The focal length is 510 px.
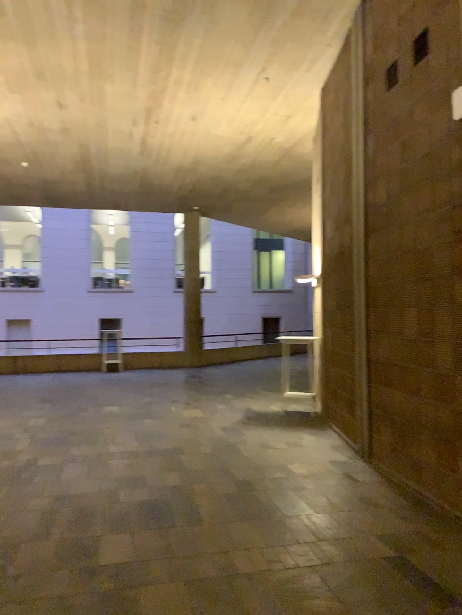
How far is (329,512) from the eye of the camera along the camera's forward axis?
151 inches

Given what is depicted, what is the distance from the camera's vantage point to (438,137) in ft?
13.2

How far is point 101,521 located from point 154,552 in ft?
2.12

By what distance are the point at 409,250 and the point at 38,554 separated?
354 cm

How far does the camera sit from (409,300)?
4.30m

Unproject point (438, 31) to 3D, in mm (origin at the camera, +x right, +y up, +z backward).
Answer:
(1596, 2073, -3932)

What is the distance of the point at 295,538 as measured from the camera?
3381mm

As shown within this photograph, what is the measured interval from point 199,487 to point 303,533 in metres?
1.18

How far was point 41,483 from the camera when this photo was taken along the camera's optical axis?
4.49 meters

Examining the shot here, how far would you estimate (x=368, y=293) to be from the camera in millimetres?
4871

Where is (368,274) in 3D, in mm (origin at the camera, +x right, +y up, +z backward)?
(1310, 256, -4859)

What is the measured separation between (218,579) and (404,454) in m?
2.12

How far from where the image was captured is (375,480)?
4531 millimetres

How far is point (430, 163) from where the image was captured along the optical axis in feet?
13.4

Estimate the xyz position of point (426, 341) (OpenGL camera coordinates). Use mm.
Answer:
(1570, -324, -4105)

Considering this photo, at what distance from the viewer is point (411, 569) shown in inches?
117
